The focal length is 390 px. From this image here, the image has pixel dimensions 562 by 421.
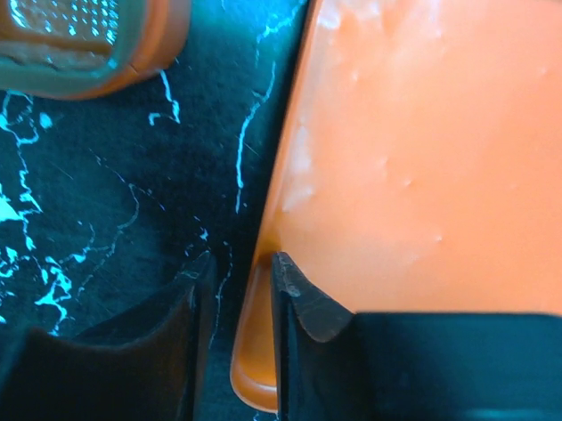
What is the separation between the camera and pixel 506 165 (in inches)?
5.92

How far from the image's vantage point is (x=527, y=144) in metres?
0.15

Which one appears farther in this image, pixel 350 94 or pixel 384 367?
pixel 350 94

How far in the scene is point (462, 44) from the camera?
131 millimetres

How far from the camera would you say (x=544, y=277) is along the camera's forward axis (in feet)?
0.57

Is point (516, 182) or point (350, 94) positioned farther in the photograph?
point (516, 182)

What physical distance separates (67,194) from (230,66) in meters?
0.07

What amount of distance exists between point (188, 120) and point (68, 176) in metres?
0.05

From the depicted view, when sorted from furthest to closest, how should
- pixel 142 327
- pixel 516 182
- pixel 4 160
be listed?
pixel 516 182
pixel 4 160
pixel 142 327

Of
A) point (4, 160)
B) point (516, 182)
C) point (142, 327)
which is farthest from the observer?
point (516, 182)

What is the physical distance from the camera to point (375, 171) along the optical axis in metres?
0.14

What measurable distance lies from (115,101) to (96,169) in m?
0.03

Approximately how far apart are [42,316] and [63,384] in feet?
0.44

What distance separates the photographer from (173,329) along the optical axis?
0.08 metres

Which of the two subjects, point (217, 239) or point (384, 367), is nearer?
point (384, 367)

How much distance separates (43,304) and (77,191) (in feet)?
0.17

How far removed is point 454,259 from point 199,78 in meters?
0.12

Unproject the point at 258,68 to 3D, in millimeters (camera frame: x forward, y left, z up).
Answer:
(127, 7, 47)

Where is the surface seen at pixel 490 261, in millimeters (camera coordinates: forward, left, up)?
(166, -88, -21)

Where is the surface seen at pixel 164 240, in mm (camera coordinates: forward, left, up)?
(145, 45, -12)

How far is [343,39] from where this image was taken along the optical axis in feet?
0.41

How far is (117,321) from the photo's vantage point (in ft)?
0.26

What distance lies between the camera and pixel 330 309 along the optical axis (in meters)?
0.09
